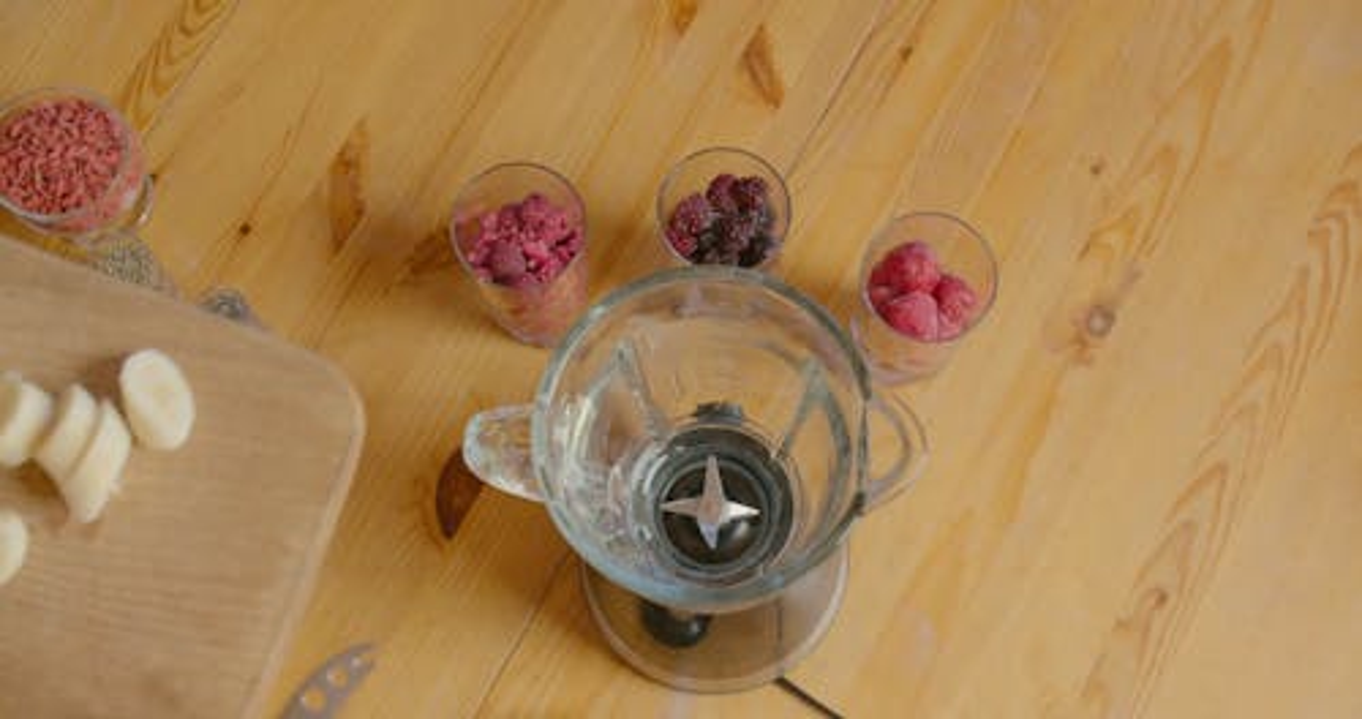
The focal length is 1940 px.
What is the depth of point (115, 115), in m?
1.045
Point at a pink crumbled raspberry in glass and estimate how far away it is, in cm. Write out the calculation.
Pixel: (527, 243)
Endpoints: (469, 260), (581, 227)
Apparent span = √((581 - 469)² + (260 - 227)²) = 117 px
Actual span ≈ 6.0 cm
Depth = focal length × actual span / apparent span = 1940 × 6.0 / 117 = 99.5 cm
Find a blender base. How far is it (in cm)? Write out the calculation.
Pixel: (723, 633)
Endpoints: (608, 641), (832, 619)
Apparent span = √((832 - 608)² + (641 - 619)²) = 225 px
Actual span ≈ 11.3 cm
Depth = focal length × actual span / apparent span = 1940 × 11.3 / 225 = 97.4 cm
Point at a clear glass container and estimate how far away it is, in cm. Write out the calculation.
Pixel: (704, 469)
Endpoints: (660, 273), (753, 682)
Apparent span = √((753 - 660)² + (682 - 273)²) = 419 px
Actual span ≈ 20.0 cm
Depth = focal length × actual span / apparent span = 1940 × 20.0 / 419 = 92.6 cm
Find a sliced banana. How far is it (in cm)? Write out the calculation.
Pixel: (99, 467)
Endpoints: (77, 518), (118, 415)
Apparent span = √((118 - 77)² + (518 - 415)²) = 111 px
Actual span ≈ 5.2 cm
Depth = focal length × actual span / apparent span = 1940 × 5.2 / 111 = 90.9 cm
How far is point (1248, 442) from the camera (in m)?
1.006
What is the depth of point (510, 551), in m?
1.000
